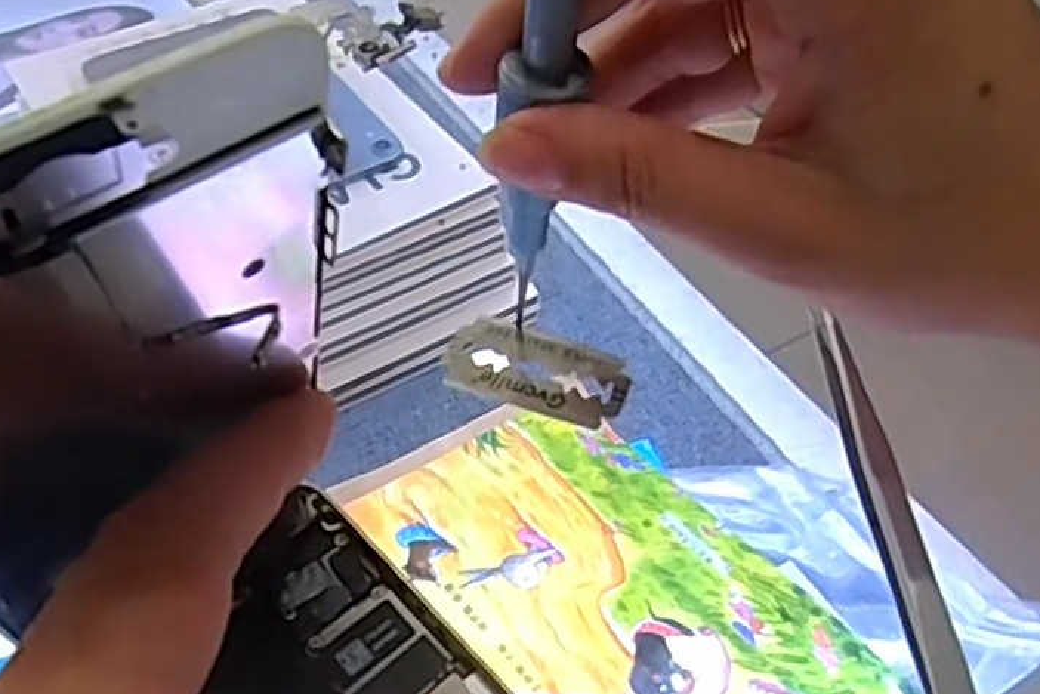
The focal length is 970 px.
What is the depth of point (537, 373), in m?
0.219
